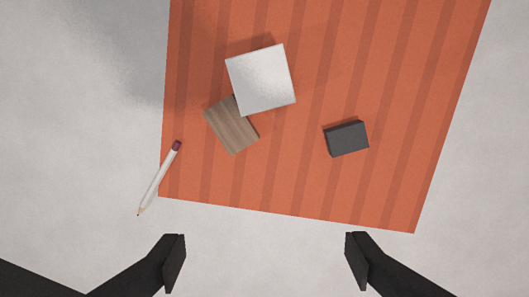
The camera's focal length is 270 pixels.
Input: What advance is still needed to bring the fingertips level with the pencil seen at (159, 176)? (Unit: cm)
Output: 18.6 cm
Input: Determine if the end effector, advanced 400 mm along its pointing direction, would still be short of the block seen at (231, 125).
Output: No
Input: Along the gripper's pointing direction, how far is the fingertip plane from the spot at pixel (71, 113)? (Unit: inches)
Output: 7.8 in
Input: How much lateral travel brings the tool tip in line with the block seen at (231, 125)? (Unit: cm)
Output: 3.6 cm to the left
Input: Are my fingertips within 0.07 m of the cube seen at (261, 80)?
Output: No
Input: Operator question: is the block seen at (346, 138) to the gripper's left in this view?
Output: No
